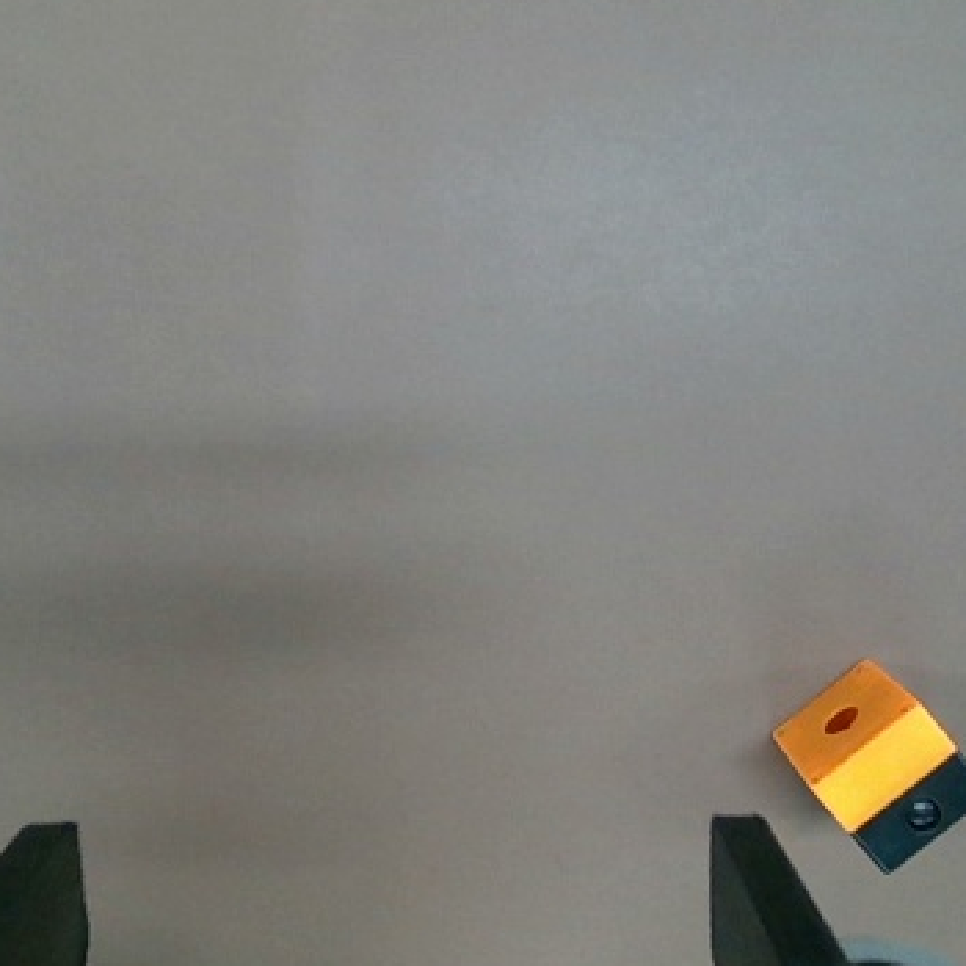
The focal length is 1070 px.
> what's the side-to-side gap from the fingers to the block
Best guess: 21.8 cm to the right.
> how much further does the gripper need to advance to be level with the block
About 36.2 cm, forward only.
